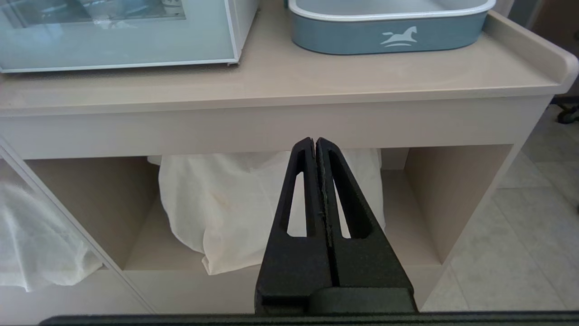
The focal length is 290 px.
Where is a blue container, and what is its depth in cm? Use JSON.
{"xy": [338, 26], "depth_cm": 45.6}
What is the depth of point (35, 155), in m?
0.486
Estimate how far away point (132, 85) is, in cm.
43.8
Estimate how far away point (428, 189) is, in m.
0.790
